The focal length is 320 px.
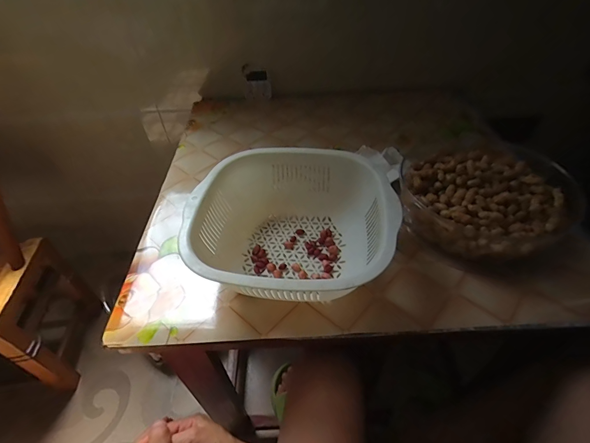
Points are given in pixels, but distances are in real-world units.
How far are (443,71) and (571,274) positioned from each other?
68.9cm

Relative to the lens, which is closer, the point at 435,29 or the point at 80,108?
the point at 435,29

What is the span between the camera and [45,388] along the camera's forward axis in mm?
915

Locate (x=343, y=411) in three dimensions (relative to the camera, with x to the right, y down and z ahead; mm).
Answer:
(63, 243, 413)

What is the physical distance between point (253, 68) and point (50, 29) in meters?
0.554

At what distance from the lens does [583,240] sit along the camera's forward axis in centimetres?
46.7

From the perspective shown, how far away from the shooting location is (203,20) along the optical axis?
0.840m

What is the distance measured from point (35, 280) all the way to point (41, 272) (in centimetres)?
2.8

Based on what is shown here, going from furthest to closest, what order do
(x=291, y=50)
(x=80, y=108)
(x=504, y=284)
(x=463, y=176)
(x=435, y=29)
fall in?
(x=80, y=108) → (x=291, y=50) → (x=435, y=29) → (x=463, y=176) → (x=504, y=284)

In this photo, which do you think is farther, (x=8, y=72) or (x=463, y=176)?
(x=8, y=72)

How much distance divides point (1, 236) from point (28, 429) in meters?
0.525

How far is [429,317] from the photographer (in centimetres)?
41.6

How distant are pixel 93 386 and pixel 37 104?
0.881m

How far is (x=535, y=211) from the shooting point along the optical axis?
0.466 meters

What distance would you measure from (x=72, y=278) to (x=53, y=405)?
1.159 feet

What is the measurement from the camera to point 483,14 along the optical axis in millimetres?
636

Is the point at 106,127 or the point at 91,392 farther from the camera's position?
the point at 106,127

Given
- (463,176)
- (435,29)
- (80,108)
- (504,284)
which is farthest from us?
(80,108)

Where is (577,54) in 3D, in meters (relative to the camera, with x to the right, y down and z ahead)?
(0.394, -0.232, 0.451)

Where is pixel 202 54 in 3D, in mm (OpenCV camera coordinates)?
(-264, -480, 926)

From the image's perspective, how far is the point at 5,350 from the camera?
2.485 ft

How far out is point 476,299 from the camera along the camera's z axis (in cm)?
43.1

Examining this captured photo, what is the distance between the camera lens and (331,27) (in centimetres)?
83.0
